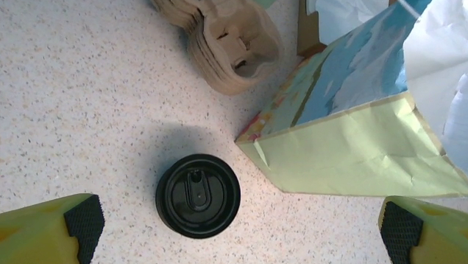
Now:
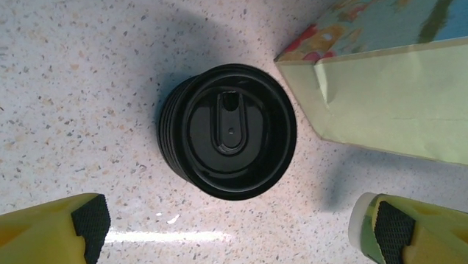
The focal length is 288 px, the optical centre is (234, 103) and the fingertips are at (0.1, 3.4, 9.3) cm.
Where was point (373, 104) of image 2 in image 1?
[289, 164]
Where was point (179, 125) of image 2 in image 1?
[163, 196]
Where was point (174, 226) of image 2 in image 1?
out of view
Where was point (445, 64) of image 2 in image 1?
[305, 137]
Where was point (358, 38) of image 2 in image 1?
[272, 123]
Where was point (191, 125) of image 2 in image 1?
[173, 194]
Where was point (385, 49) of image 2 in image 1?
[279, 131]
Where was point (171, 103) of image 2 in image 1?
[160, 183]
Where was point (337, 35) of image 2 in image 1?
[267, 120]
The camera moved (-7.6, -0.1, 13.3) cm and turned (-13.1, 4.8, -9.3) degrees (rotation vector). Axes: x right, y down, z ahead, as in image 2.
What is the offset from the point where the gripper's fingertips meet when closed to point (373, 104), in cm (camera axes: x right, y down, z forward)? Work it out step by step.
Match in image 1: (289, 164)
Lens distortion: small
With the camera's turn undone = (289, 164) rotated by (13.1, -4.8, 9.3) degrees = (258, 103)
Shift in x = 258 - 373 = -115 px
Pixels from centre = 258 - 234 = 24 px
Depth = (focal length * move right - pixels from centre * move ahead) / shift = (288 * (-7.6) - 24 * 13.3) / (-115) = (-2188.8 - 319.2) / (-115) = -2508 / (-115) = 21.8 cm
Right of the camera = (x - centre x) * depth / focal length = (373 - 234) * 21.8 / 288 = 10.5 cm
Down from the camera = (y - centre y) * depth / focal length = (104 - 103) * 21.8 / 288 = 0.1 cm
From the fingertips = (right, down, depth) - fingertips = (10.5, 0.1, 21.8) - (0.1, 3.4, 9.3) = (10.4, -3.3, 12.5) cm
Is that point where the fingertips would close? no
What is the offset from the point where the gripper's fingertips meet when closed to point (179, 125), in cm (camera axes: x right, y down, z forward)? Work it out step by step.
Match in image 1: (163, 196)
Lens distortion: small
With the camera's turn undone = (163, 196) rotated by (13.1, -4.8, 9.3) degrees = (132, 115)
Shift in x = 132 - 179 = -47 px
Pixels from centre = 132 - 234 = -102 px
Depth = (focal length * move right - pixels from centre * move ahead) / shift = (288 * (-7.6) - (-102) * 13.3) / (-47) = (-2188.8 - (-1356.6)) / (-47) = -832.2 / (-47) = 17.7 cm
Right of the camera = (x - centre x) * depth / focal length = (179 - 234) * 17.7 / 288 = -3.4 cm
Down from the camera = (y - centre y) * depth / focal length = (125 - 103) * 17.7 / 288 = 1.4 cm
From the fingertips = (right, down, depth) - fingertips = (-3.4, 1.4, 17.7) - (0.1, 3.4, 9.3) = (-3.5, -2.0, 8.4) cm
Is that point where the fingertips would close? no
